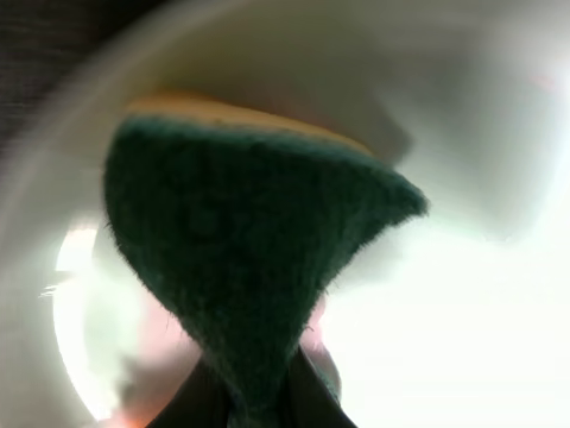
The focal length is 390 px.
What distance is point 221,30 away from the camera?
0.07m

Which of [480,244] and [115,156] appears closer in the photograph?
[115,156]

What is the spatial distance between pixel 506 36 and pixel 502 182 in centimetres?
3.3

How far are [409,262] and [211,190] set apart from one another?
0.193 feet

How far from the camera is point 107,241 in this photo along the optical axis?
8.8 cm

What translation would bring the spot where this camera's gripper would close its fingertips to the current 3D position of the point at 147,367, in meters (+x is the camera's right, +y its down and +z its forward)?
(-0.029, 0.008, 0.008)

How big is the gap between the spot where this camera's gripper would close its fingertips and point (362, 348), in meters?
0.04

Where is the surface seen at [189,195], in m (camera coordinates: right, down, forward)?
(-0.017, -0.003, 0.067)

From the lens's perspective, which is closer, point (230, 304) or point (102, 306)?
point (230, 304)

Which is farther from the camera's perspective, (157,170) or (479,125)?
(479,125)

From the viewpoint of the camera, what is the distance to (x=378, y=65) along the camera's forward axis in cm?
8.0

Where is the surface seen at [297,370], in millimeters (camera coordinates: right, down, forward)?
(2, 29, 72)

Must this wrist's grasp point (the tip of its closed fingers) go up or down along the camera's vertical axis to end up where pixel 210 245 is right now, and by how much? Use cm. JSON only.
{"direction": "up", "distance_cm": 2.8}

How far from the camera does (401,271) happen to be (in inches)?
4.03

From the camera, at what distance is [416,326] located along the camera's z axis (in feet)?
0.36

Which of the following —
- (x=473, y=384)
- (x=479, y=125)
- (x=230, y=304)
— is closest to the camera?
(x=230, y=304)

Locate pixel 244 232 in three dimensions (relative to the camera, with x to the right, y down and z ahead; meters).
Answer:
(-0.007, 0.003, 0.066)

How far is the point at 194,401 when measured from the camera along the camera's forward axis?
60 millimetres

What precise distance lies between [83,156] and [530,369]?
0.466 ft

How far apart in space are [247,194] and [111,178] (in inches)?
1.22

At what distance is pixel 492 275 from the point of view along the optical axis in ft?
0.35

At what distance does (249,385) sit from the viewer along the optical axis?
2.67 inches

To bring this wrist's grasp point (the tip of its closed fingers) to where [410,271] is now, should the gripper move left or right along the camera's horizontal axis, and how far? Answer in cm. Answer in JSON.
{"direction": "right", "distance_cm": 4.1}

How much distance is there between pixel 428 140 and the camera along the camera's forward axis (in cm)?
8.9

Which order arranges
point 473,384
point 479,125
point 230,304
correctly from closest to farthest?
1. point 230,304
2. point 479,125
3. point 473,384

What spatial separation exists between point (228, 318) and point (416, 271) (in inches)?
2.23
